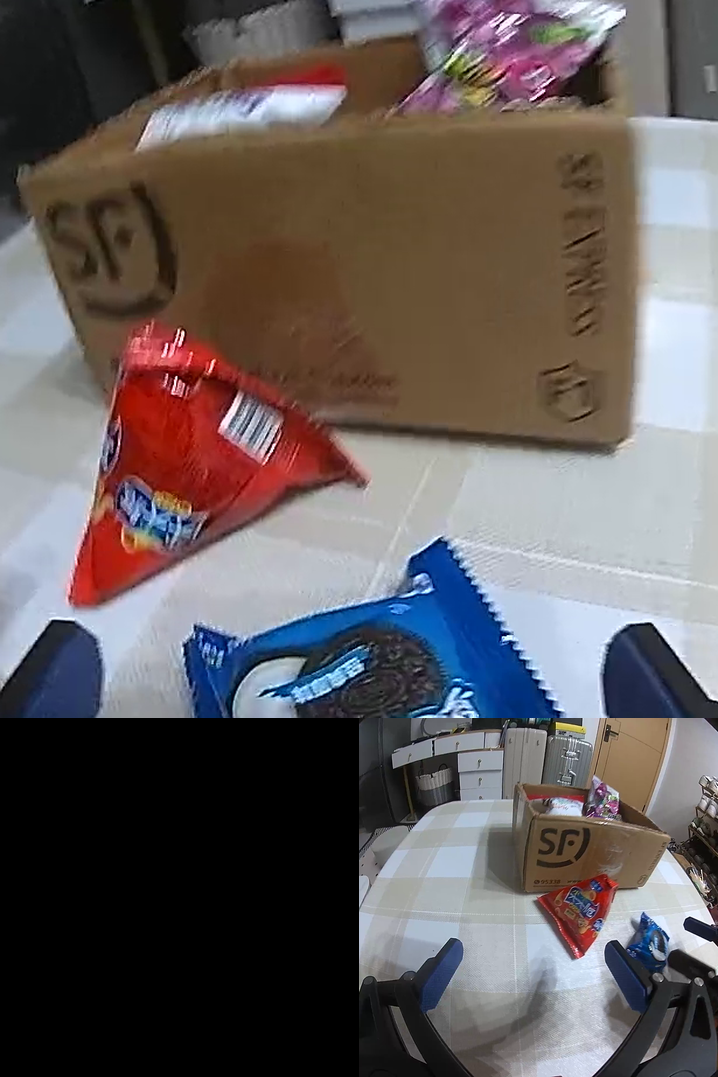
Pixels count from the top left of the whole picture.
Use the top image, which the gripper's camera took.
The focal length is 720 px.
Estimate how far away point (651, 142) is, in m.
0.399
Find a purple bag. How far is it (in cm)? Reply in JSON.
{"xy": [505, 40], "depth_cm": 23.9}
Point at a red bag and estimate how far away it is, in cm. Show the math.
Pixel: (191, 478)
Endpoints: (127, 343), (218, 541)
Size in the image = √((218 - 127)² + (541 - 343)²) = 218 px
Real size ≈ 6.5 cm
Distance = focal length · real size / size in the image = 720 · 6.5 / 218 = 21.5 cm
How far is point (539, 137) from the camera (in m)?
0.150
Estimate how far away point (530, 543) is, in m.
0.201
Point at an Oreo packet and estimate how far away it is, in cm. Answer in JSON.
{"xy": [377, 711], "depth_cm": 14.9}
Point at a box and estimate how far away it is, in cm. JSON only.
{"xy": [377, 267], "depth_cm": 18.8}
